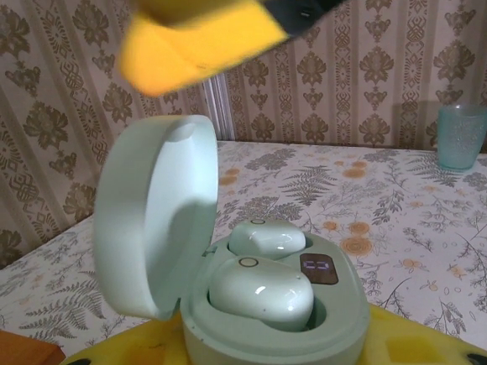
What's the biggest dimension of the translucent teal tumbler in inches?
Answer:
4.6
Which is at a greater distance from the camera, the translucent teal tumbler or the open case?
Answer:
translucent teal tumbler
